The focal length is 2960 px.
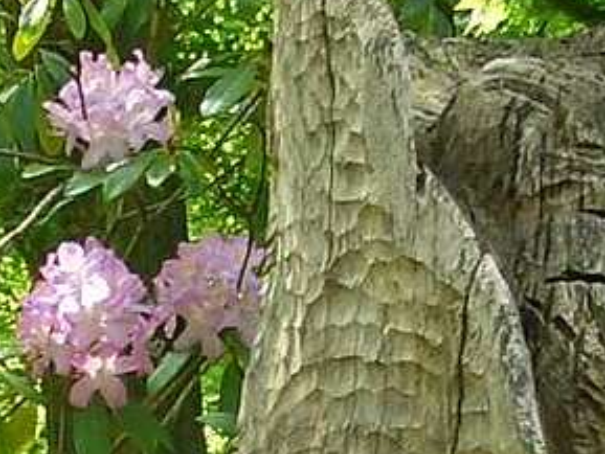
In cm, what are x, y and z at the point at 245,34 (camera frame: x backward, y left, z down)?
(-425, 8, -28)

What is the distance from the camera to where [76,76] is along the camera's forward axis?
9.01 ft

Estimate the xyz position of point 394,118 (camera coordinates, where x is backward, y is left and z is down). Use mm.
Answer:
(-1801, -56, -66)

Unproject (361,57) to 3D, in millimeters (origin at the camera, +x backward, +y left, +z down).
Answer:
(-1824, -36, -104)

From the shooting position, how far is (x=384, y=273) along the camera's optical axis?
1745 mm

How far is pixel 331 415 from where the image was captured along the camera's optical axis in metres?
1.75

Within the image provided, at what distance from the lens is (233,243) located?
2.40m

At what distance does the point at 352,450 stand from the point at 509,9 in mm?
3514

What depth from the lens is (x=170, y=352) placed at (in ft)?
8.14

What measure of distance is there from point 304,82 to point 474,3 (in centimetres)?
306

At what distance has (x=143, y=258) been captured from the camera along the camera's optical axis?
376 cm

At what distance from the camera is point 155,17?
126 inches

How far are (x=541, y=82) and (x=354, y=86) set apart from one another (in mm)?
192

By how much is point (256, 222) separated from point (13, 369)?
416mm

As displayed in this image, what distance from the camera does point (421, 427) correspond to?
1705 millimetres

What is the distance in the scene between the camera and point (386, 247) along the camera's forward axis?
175 centimetres
